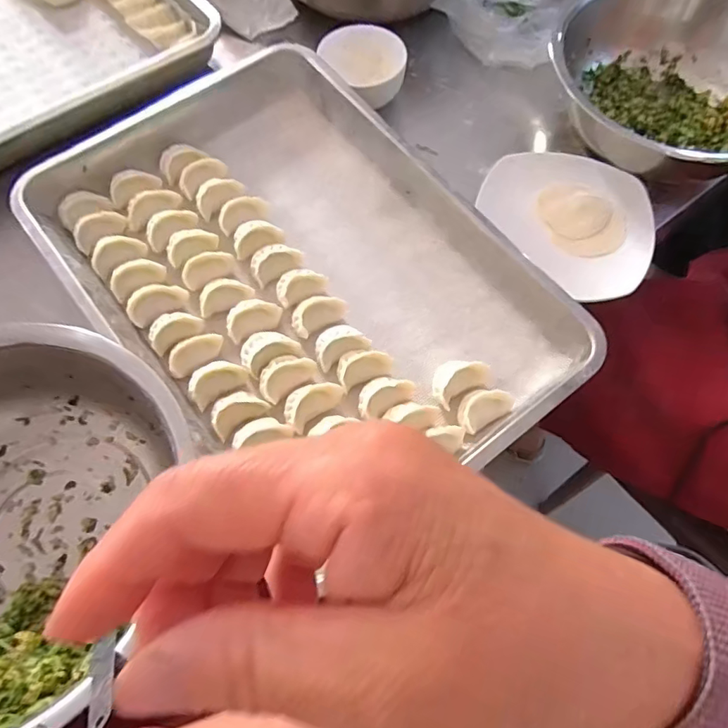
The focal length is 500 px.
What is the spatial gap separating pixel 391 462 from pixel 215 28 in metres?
0.664

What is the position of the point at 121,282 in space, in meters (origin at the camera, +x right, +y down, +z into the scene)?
(-0.224, -0.074, 0.498)

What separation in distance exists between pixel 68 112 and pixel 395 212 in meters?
0.356

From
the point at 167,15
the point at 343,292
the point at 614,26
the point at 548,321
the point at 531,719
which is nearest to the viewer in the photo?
the point at 531,719

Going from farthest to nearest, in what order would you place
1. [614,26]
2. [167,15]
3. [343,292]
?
1. [167,15]
2. [614,26]
3. [343,292]

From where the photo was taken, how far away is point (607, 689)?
0.084m

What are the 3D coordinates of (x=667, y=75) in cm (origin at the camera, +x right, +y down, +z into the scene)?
(38.2, -36.0, 61.4)

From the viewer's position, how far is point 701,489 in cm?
49.7

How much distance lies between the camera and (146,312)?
49.2 cm

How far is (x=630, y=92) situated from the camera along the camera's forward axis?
59.8 cm

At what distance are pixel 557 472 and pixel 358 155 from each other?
71.5 centimetres

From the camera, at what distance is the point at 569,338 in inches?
17.47

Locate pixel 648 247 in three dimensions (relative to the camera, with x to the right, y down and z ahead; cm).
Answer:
(28.8, -11.7, 48.7)

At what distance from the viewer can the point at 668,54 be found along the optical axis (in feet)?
1.984

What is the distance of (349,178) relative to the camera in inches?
22.13

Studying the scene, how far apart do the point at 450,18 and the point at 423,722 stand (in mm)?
766

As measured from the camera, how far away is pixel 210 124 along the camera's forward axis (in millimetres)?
581

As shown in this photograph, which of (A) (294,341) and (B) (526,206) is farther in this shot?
(B) (526,206)

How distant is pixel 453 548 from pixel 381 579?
1.4cm

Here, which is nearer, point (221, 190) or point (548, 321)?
point (548, 321)

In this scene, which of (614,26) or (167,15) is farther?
(167,15)

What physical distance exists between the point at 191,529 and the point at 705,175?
2.086 ft

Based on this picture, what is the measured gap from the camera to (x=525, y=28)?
632mm
